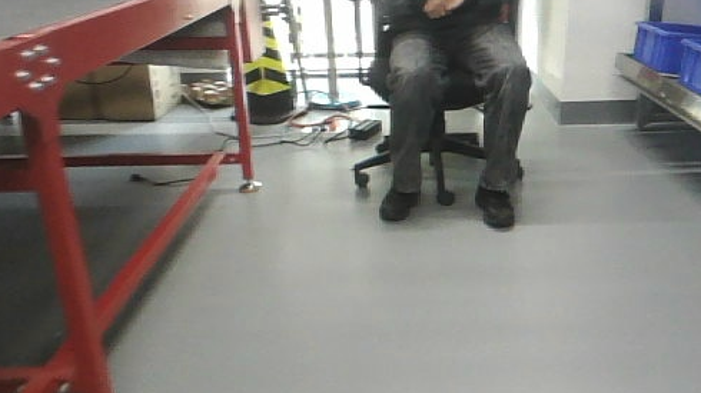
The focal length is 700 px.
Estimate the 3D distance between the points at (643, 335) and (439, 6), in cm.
130.5
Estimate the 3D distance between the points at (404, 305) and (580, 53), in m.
1.868
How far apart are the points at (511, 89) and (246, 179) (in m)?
1.098
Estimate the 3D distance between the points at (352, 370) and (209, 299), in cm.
55.3
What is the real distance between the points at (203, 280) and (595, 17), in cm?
215.6
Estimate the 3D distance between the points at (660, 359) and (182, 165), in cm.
179.4
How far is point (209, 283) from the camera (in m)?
2.004
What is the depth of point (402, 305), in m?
1.923
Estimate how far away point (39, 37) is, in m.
1.157
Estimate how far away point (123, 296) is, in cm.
169.0
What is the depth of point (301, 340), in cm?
176.5
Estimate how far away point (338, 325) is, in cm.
180.7
